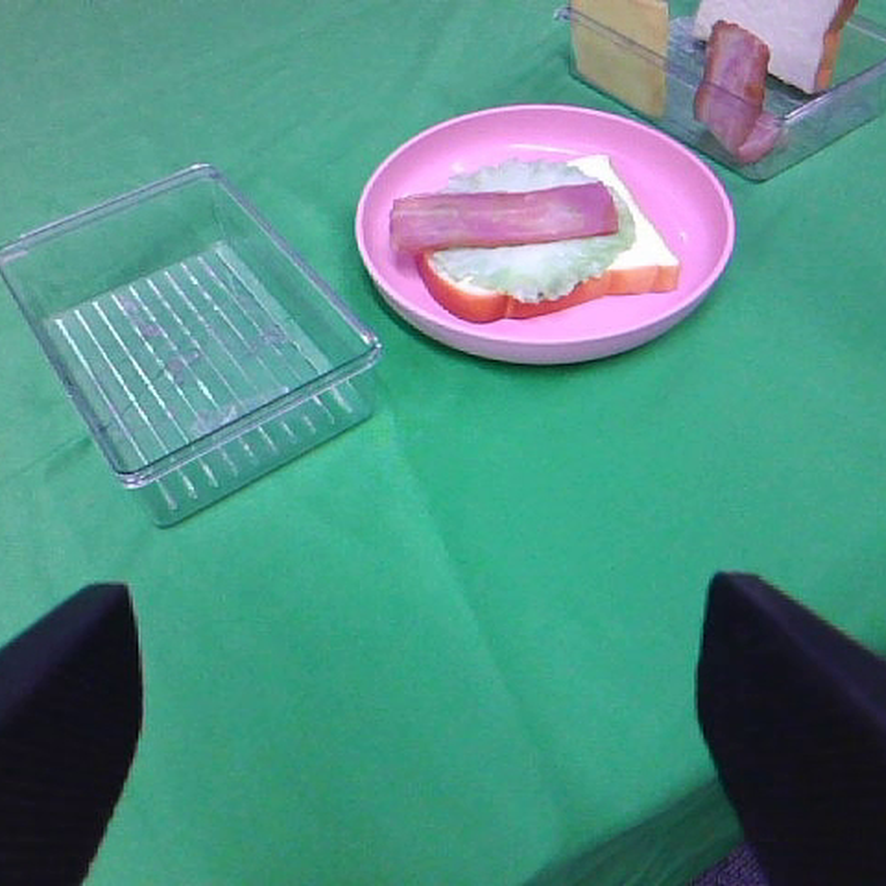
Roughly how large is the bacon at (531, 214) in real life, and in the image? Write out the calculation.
Actual size ≈ 12.6 cm
Endpoints: (389, 225), (616, 208)
Apparent size = sqrt((616 - 389)^2 + (225 - 208)^2) = 228 px
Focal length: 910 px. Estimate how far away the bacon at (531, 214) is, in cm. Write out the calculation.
Depth = focal length * actual size / apparent size = 910 * 12.6 / 228 = 50.3 cm
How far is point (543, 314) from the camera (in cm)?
49.9
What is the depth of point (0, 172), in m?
0.621
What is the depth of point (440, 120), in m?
0.637
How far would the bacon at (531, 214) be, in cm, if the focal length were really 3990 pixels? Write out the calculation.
Depth = focal length * actual size / apparent size = 3990 * 12.6 / 228 = 220.5 cm
